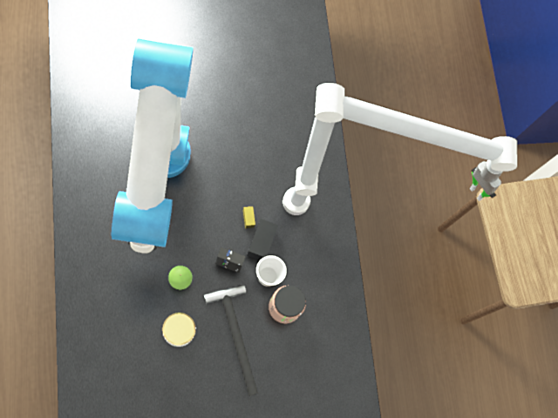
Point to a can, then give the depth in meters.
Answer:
[179, 329], 2.057 meters

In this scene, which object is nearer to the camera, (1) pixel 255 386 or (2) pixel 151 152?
(2) pixel 151 152

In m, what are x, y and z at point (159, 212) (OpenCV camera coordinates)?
(-0.253, 0.007, 1.683)

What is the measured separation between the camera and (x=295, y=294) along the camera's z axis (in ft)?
6.753

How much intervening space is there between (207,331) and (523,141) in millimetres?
1843

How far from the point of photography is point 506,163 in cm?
173.9

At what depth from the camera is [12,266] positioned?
9.638 feet

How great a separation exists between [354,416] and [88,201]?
3.021ft

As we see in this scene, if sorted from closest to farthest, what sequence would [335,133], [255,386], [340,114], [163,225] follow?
1. [340,114]
2. [163,225]
3. [255,386]
4. [335,133]

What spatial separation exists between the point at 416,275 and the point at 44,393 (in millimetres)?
1474

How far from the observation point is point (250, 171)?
2.247 metres

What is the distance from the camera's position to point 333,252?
2.211 m

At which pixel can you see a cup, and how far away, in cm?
(270, 271), 216.7 cm

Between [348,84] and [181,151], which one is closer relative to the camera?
[181,151]

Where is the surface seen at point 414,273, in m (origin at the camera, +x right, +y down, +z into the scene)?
(0.539, 0.255, 3.142)

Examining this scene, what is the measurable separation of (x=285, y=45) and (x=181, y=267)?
762 mm

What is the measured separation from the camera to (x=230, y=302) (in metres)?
2.108

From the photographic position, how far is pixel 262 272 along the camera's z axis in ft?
7.098

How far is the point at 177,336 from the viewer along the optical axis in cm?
205.1
